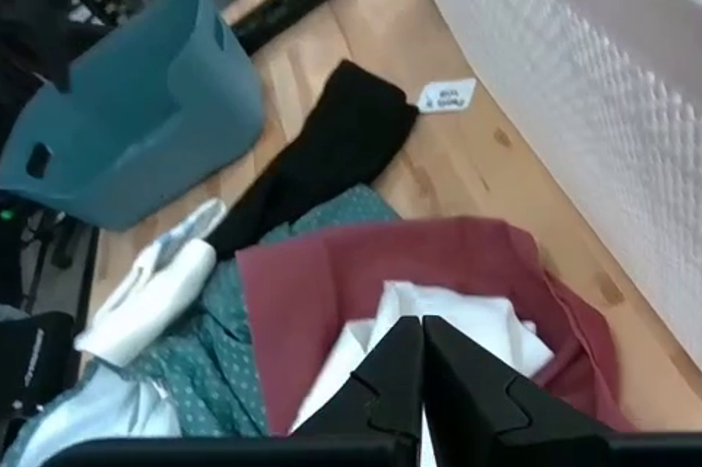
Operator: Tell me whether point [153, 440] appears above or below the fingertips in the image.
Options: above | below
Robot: below
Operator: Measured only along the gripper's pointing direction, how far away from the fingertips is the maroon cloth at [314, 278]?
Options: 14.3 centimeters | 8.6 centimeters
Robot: 14.3 centimeters
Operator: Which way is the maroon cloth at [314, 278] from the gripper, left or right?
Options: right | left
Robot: left
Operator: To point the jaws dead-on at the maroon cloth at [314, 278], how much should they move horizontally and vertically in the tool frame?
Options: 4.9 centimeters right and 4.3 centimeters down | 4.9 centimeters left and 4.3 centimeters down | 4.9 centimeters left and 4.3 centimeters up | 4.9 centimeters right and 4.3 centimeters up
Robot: 4.9 centimeters left and 4.3 centimeters down
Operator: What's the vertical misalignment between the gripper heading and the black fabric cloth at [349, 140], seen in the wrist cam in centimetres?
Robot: 1.1 centimeters up.
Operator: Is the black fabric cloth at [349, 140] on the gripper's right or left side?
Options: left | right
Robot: left
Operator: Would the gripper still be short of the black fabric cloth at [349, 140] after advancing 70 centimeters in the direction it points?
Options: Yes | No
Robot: No
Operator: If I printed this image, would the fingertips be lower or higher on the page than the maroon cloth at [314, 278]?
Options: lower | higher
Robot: lower
